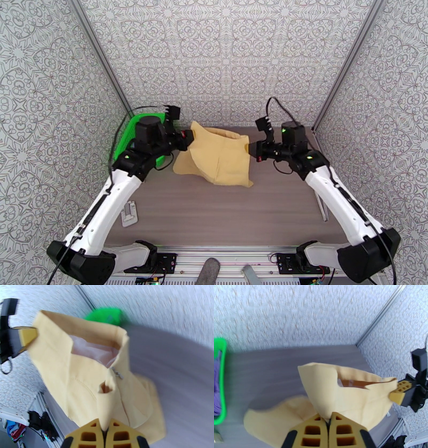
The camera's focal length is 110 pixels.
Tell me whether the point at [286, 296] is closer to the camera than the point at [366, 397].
No.
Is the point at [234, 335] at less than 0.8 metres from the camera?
Yes.
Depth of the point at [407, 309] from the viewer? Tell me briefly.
Maybe 0.512 metres.
